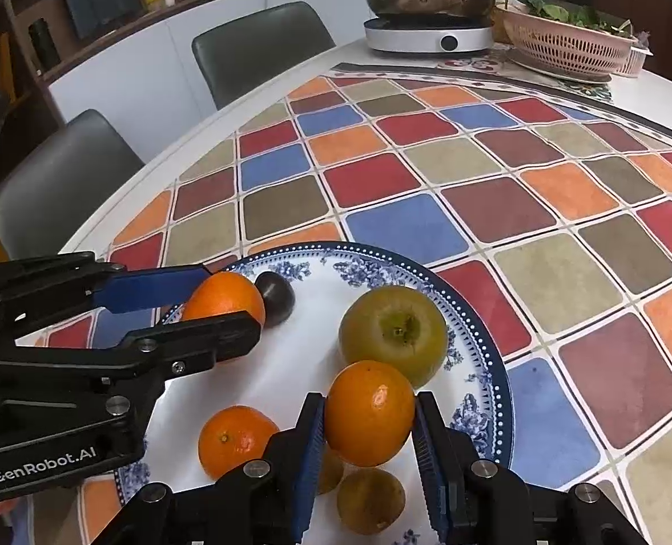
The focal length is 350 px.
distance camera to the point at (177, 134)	951 mm
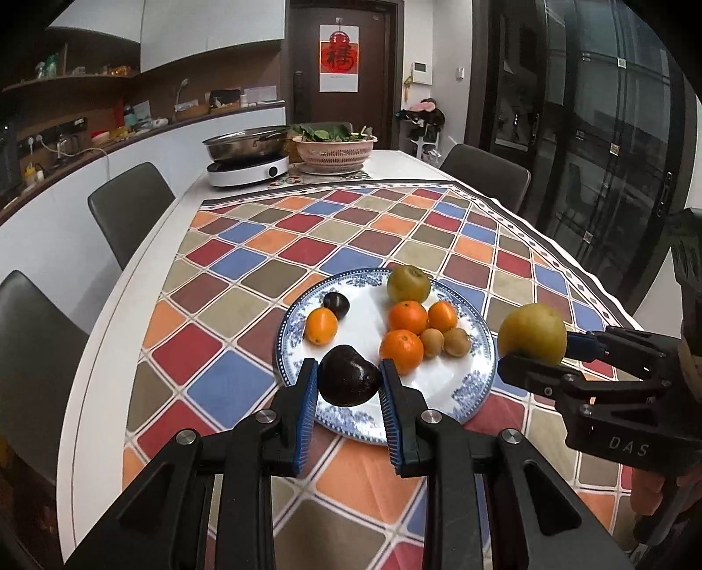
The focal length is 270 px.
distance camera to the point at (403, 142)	2017 mm
